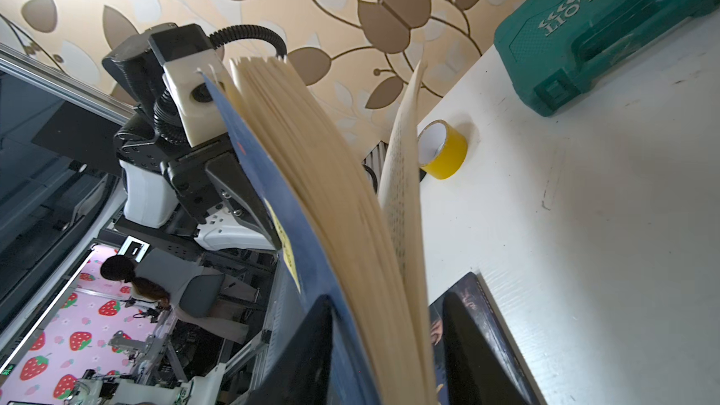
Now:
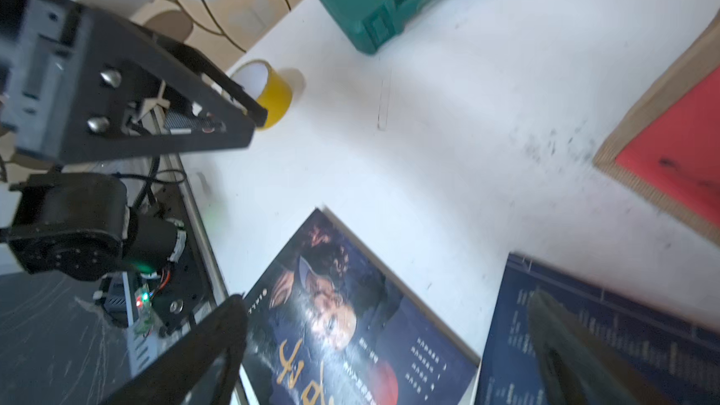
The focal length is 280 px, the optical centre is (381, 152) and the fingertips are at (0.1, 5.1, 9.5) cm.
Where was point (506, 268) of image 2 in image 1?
out of view
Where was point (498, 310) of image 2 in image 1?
out of view
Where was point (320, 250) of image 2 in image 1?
[466, 314]
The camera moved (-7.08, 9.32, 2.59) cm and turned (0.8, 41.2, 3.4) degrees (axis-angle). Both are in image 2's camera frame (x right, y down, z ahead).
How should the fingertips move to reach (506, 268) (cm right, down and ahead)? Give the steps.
Match in image 1: out of view, so can't triangulate
Depth ≈ 23.7 cm
Right of the camera ≈ 10.6 cm
Down from the camera ≈ 9.1 cm
From the fingertips = (right, down, depth) - fingertips = (10.6, 9.1, 23.7) - (0.1, 5.1, 9.5) = (10.5, 4.0, 14.2) cm
Between the fingers? no
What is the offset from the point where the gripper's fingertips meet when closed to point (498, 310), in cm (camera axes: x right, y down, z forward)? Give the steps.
Match in image 1: out of view, so can't triangulate
Depth ≈ 22.4 cm
Right of the camera ≈ 9.3 cm
Down from the camera ≈ 11.8 cm
From the fingertips = (right, down, depth) - fingertips = (9.3, 11.8, 22.4) - (0.1, 5.1, 9.5) = (9.2, 6.7, 12.9) cm
Between the fingers? no
